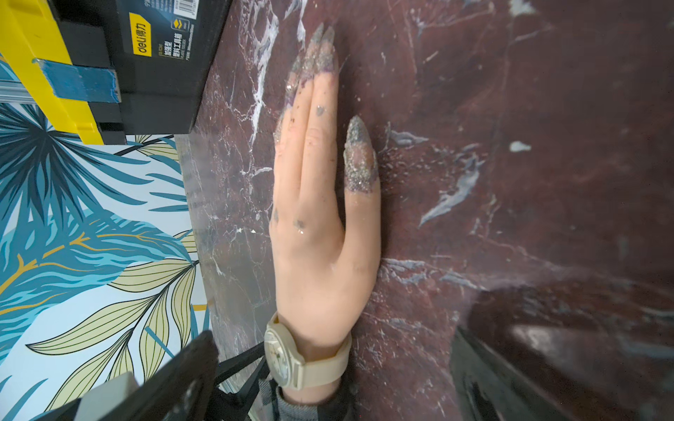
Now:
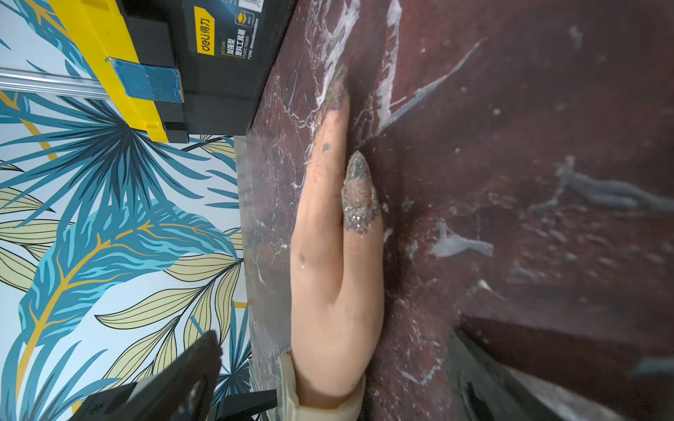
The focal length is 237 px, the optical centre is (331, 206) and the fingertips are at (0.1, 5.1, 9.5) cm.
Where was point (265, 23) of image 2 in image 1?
[201, 28]
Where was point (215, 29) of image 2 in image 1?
[151, 33]
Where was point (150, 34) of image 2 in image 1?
[84, 38]
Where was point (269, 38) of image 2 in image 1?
[206, 41]
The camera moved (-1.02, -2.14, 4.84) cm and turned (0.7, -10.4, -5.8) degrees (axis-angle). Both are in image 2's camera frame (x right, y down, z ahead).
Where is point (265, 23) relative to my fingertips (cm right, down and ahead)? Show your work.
In image 1: (201, 28)
Lens distortion: small, but non-square pixels can throw off triangulation
Estimated depth ≈ 22.4 cm
Right of the camera ≈ -6.2 cm
Down from the camera ≈ -16.2 cm
Offset = (right, down, depth) - fingertips = (-6.2, -16.2, 22.4) - (0.1, 5.1, 9.5) = (-6.3, -21.3, 12.9) cm
Between the fingers? no
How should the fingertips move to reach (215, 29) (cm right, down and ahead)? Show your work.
In image 1: (151, 33)
Lens distortion: small, but non-square pixels can throw off triangulation
Estimated depth ≈ 22.2 cm
Right of the camera ≈ -10.9 cm
Down from the camera ≈ -15.5 cm
Offset = (right, down, depth) - fingertips = (-10.9, -15.5, 22.2) - (0.1, 5.1, 9.5) = (-11.0, -20.6, 12.7) cm
Between the fingers? no
